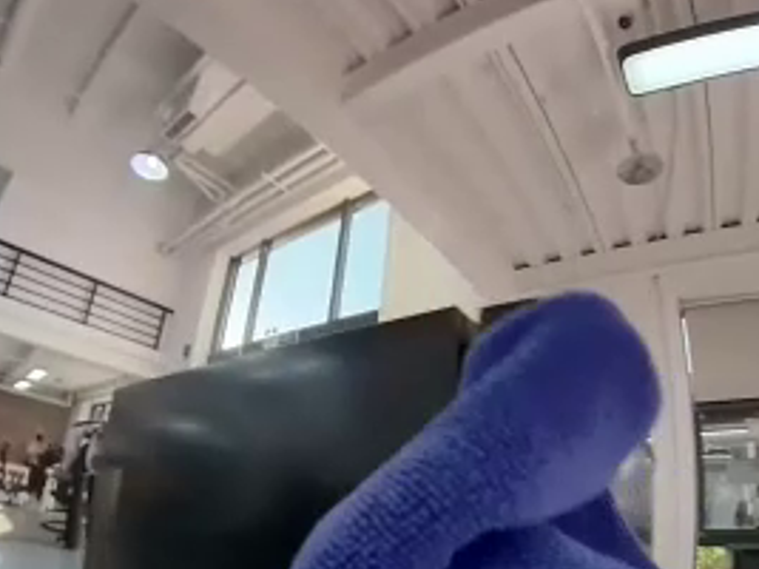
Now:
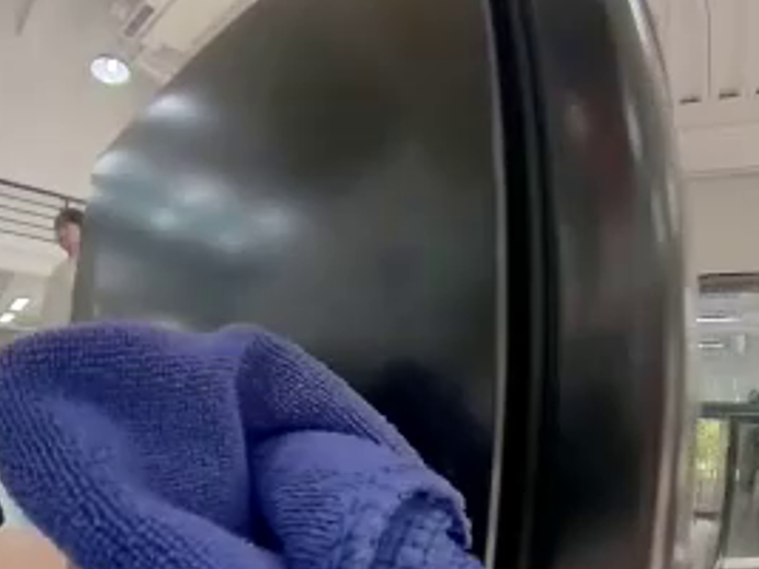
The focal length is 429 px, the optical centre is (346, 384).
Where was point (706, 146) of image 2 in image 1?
[709, 274]
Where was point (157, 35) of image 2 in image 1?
[196, 140]
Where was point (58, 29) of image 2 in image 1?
[105, 119]
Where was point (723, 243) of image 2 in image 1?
[727, 371]
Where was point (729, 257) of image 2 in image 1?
[732, 385]
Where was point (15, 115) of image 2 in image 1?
[57, 196]
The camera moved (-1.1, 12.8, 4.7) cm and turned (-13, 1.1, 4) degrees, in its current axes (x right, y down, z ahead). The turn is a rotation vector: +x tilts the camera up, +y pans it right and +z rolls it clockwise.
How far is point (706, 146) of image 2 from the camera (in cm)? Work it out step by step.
Same point in image 1: (709, 274)
Lens distortion: too large to triangulate
Depth by eye ≈ 205.7 cm
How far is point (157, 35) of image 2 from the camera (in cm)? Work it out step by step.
Same point in image 1: (196, 140)
Lens distortion: too large to triangulate
Depth by eye ≈ 415.6 cm
